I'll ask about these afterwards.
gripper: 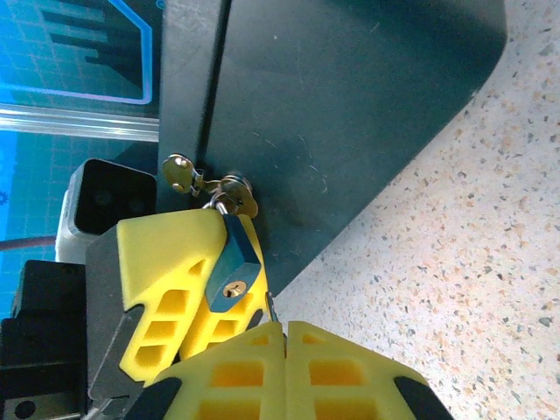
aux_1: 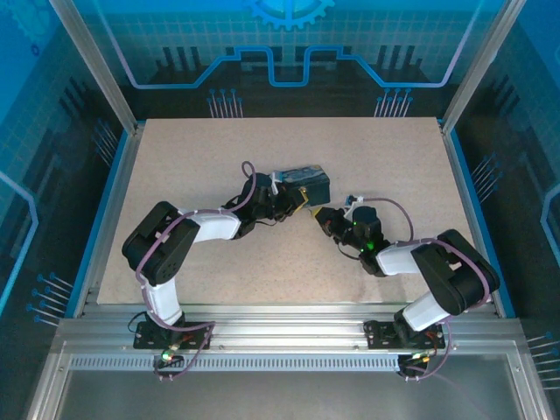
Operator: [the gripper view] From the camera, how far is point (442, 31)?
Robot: about 0.078 meters
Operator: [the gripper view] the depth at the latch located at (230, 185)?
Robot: about 0.127 meters
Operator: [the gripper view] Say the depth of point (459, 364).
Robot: about 0.151 meters
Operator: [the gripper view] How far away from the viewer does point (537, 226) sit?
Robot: about 0.121 meters
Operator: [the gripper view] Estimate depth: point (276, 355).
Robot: about 0.073 meters
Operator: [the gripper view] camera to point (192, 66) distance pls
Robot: about 0.102 meters
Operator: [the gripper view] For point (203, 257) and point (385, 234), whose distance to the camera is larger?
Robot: point (385, 234)
